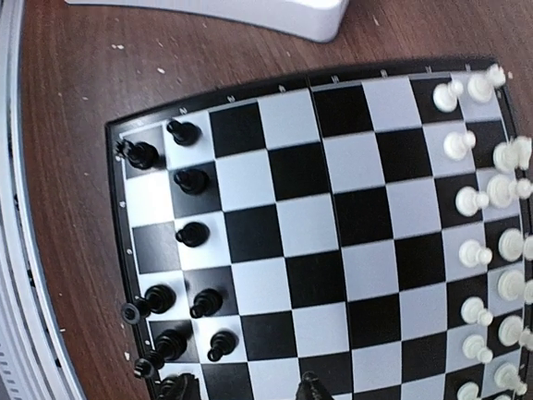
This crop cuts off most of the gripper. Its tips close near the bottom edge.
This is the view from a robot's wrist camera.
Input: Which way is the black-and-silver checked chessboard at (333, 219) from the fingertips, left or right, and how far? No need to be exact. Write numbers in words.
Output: Right five centimetres.
